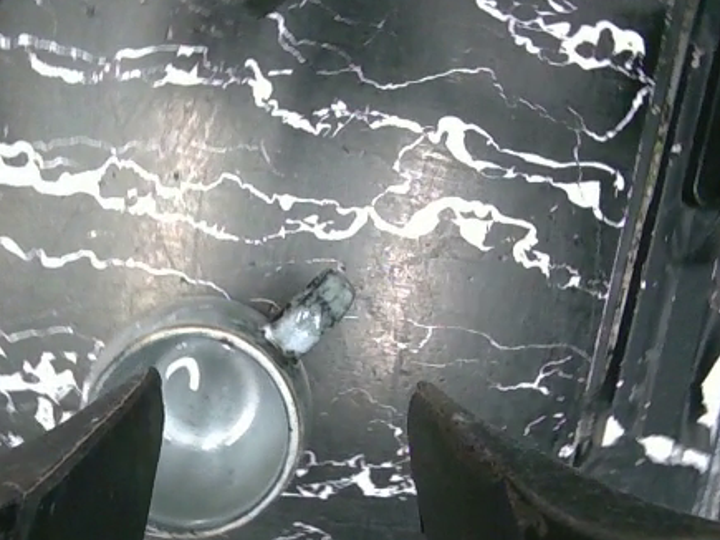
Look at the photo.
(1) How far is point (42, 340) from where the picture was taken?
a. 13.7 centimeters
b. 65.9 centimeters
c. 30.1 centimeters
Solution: c.
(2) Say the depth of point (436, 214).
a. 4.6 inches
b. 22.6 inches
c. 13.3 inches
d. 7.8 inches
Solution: c.
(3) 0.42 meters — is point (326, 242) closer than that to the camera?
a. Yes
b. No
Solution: a.
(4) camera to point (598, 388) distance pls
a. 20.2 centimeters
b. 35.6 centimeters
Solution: b.
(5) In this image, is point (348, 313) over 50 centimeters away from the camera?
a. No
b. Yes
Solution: a.
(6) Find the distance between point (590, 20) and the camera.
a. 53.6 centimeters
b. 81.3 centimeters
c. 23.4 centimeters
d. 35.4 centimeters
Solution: d.
